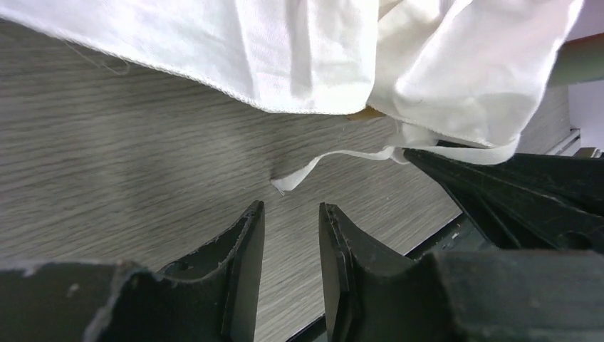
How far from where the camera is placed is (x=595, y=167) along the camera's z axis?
117 millimetres

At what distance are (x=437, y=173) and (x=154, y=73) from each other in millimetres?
149

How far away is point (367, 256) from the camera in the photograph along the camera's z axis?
8.2cm

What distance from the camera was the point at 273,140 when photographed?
191mm

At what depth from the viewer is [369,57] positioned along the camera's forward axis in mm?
107

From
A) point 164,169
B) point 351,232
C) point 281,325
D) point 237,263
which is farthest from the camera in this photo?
point 281,325

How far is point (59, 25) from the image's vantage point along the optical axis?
0.221 feet

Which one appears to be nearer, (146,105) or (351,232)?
(351,232)

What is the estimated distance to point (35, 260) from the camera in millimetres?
125

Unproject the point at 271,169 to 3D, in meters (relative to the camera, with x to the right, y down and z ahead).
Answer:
(-0.019, -0.001, 0.191)

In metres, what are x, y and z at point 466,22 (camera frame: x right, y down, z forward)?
(0.062, -0.056, 0.114)

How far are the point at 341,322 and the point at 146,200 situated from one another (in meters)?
0.112

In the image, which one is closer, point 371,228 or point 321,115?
point 321,115

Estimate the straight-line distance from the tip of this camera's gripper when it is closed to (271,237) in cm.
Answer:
5.2

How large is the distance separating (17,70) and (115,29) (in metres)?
0.078

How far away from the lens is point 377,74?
12.7cm

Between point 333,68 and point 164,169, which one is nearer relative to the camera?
point 333,68

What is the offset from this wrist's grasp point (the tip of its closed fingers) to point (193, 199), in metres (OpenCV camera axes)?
(-0.055, -0.003, 0.014)

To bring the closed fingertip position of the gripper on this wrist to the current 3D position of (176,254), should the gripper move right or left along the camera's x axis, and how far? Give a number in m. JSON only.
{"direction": "left", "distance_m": 0.062}

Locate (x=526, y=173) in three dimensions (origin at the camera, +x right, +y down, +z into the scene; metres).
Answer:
(0.095, 0.001, 0.129)

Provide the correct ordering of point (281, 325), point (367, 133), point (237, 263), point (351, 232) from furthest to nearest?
point (367, 133) → point (281, 325) → point (351, 232) → point (237, 263)

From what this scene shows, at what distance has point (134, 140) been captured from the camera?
0.478 feet

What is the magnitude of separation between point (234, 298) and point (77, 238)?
0.336ft

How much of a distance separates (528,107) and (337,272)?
0.088 m

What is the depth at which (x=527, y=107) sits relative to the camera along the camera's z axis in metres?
0.107

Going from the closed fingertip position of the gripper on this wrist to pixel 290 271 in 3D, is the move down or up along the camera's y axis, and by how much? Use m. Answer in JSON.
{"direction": "down", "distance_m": 0.048}

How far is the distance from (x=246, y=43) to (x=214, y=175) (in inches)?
3.60
